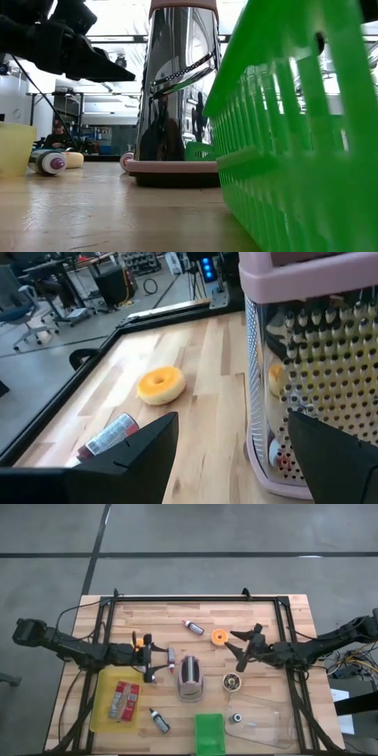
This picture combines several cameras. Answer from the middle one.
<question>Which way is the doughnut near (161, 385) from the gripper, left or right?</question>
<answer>Confirmed: left.</answer>
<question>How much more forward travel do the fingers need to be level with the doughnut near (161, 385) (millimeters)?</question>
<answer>Still 250 millimeters.</answer>
